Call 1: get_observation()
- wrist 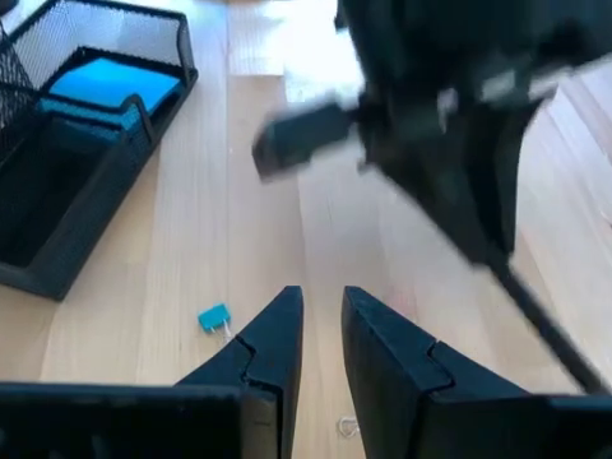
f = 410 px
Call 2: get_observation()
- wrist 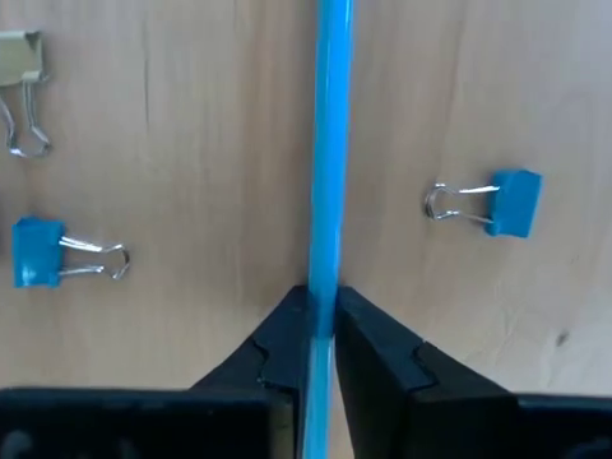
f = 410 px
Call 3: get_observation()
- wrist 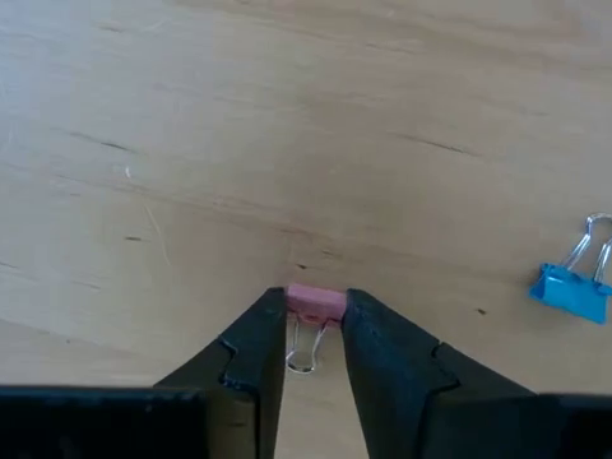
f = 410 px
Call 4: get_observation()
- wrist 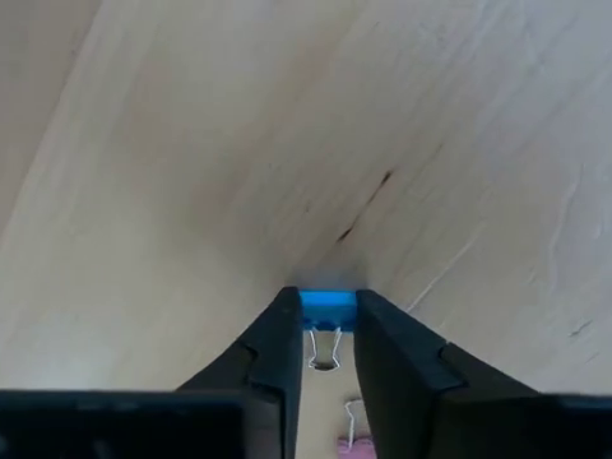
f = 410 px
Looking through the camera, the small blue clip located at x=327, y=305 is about 9.6 cm away.
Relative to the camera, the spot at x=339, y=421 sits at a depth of 11.2 cm.
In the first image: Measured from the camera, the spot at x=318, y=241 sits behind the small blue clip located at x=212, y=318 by 3.9 cm.
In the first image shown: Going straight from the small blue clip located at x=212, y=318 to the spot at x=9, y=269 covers 10.2 cm.
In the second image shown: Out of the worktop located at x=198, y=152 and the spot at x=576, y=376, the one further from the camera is the spot at x=576, y=376.
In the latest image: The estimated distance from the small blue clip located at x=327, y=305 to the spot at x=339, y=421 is 3.8 cm.
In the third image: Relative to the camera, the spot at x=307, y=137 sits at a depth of 10.0 cm.
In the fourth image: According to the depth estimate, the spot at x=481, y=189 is 9.0 cm from the camera.
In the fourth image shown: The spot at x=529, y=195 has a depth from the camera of 9.0 cm.
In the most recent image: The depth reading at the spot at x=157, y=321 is 10.2 cm.
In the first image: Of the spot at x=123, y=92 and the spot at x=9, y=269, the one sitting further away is the spot at x=123, y=92.
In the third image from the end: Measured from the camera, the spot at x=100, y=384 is 9.6 cm away.
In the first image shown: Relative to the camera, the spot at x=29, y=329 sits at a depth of 20.5 cm.
